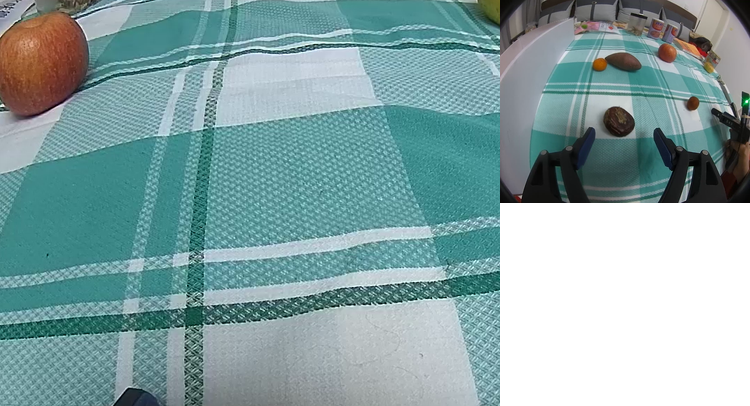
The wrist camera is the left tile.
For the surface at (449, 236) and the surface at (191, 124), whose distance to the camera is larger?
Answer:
The surface at (191, 124).
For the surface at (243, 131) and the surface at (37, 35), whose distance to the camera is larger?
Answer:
The surface at (37, 35).
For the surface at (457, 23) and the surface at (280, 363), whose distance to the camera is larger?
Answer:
The surface at (457, 23).
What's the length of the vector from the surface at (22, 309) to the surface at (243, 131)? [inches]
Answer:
4.7 in.
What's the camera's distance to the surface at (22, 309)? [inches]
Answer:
5.7 in.
